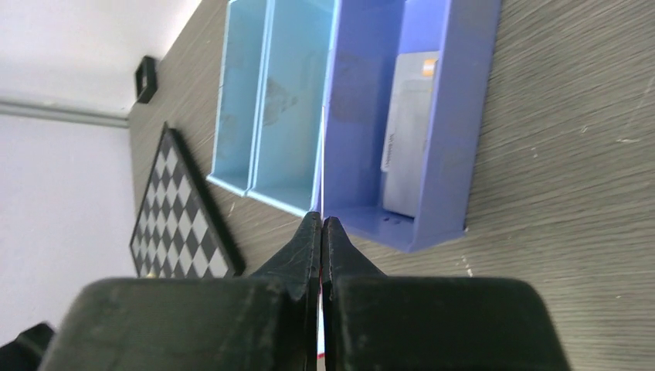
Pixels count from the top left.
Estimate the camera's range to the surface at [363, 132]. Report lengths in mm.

Around 237 mm.

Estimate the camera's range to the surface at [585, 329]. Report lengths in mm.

Around 177 mm.

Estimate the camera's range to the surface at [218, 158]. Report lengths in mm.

Around 325 mm.

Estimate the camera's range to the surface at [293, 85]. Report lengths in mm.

Around 278 mm.

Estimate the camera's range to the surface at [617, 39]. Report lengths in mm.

Around 168 mm.

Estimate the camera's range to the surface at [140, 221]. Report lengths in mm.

Around 649 mm.

